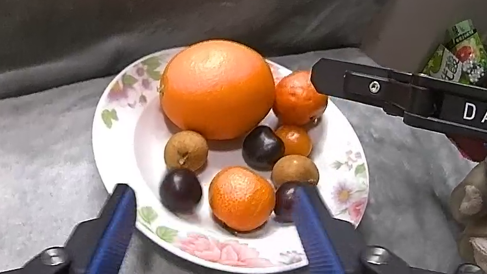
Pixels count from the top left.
If the robot was trying to centre the white plate located at (132, 133), did its aim overshoot to the left?
Answer: no
In a smallest-to-largest lineup, would putting the orange located at (217, 86) before the dark plum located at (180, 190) be a mistake?
Answer: yes
When resizing the outline of the orange located at (217, 86) to match the dark plum, would a scale factor below 1 be an error?
Answer: no
